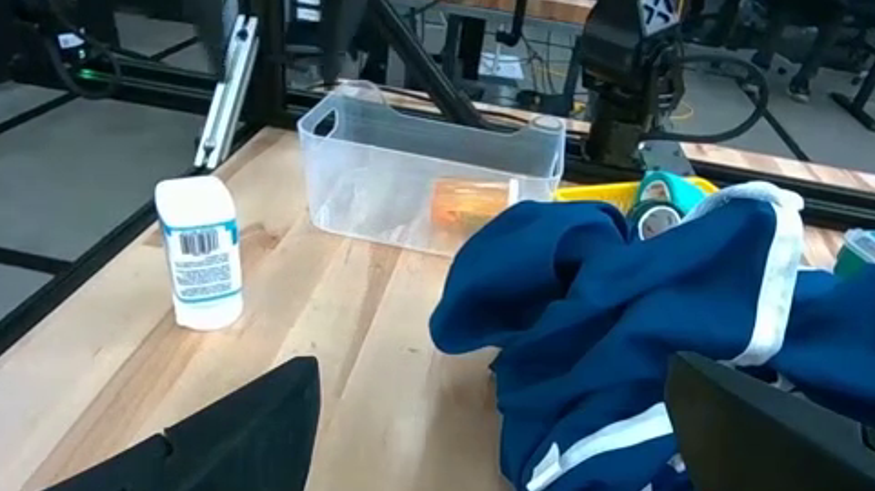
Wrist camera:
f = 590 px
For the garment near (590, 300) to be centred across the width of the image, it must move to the left.
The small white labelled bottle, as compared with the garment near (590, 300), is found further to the left in the image.
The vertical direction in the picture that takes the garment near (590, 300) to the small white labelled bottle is up.
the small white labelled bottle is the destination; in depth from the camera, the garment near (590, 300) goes farther
